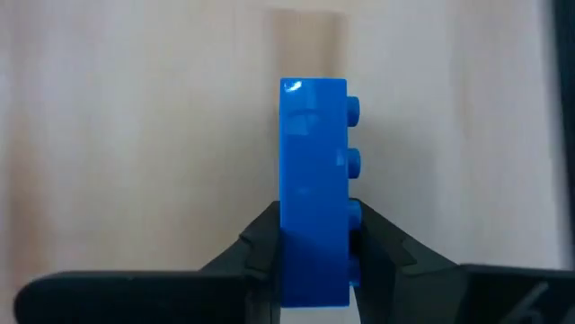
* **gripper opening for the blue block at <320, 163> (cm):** 1.9
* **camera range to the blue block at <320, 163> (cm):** 8.1
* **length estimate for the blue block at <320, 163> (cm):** 6.3
